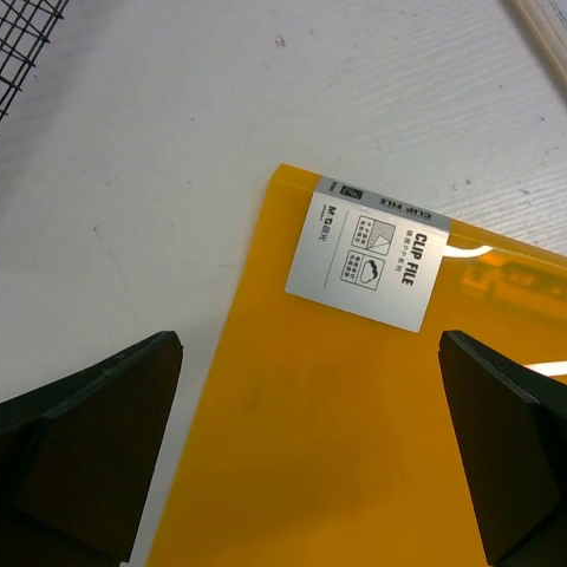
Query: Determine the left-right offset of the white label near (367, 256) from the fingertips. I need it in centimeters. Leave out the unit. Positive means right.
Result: 2.7
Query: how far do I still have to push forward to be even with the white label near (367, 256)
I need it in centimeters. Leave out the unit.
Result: 7.4
